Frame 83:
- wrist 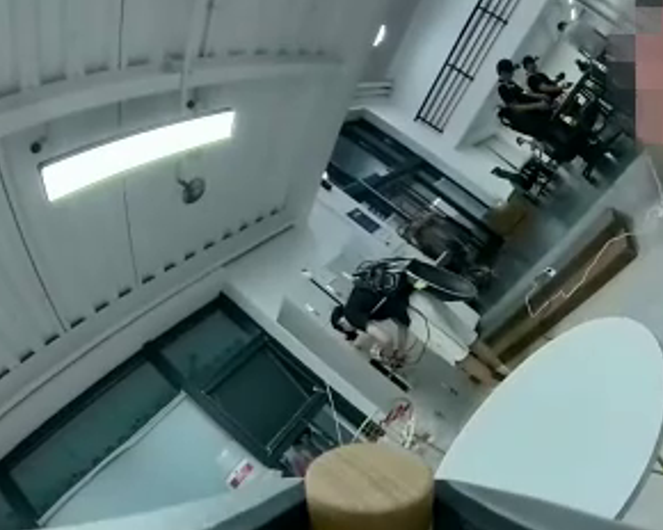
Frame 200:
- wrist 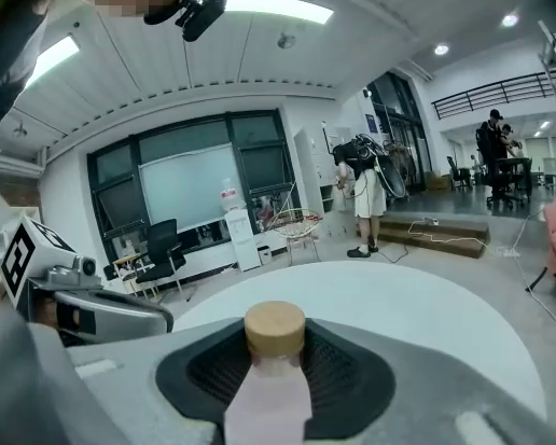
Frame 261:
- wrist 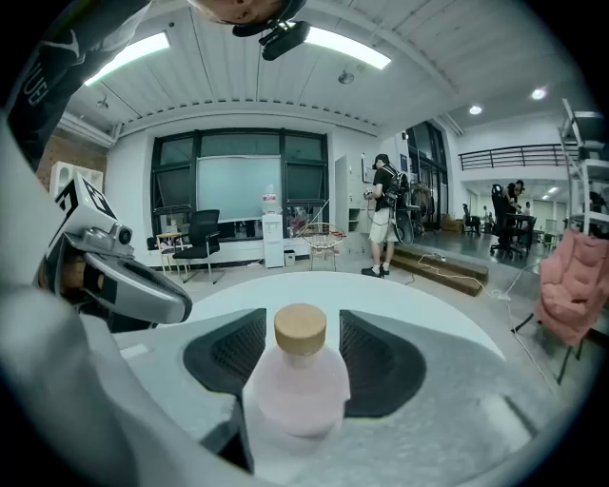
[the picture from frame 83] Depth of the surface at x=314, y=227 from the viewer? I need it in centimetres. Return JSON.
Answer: {"result_cm": 437}
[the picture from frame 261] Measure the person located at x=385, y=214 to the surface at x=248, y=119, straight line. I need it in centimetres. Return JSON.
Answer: {"result_cm": 282}
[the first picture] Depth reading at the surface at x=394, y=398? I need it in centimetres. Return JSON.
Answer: {"result_cm": 266}
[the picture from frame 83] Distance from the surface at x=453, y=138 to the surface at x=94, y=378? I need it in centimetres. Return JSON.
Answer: {"result_cm": 655}
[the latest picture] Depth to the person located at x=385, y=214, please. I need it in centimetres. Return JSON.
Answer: {"result_cm": 161}
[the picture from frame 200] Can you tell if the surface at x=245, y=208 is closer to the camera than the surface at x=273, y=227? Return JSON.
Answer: {"result": true}
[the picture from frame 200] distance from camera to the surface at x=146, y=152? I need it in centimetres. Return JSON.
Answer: {"result_cm": 231}
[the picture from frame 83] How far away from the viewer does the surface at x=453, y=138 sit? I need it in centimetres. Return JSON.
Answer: {"result_cm": 621}
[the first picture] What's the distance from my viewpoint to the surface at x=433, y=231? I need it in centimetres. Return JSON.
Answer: {"result_cm": 471}
